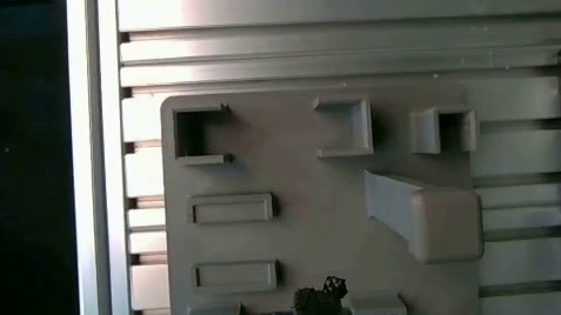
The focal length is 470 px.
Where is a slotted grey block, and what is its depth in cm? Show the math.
Position in the image: (436, 219)
Edge pixels: (415, 256), (429, 186)
Span in the image = sqrt((429 - 415)**2 + (256 - 186)**2) = 71 px
True span ~ 3.0 cm
Depth = focal length * true span / span in the image = 470 * 3.0 / 71 = 19.9 cm
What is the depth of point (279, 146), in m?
0.327
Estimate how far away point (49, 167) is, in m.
1.128
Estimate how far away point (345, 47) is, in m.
0.337
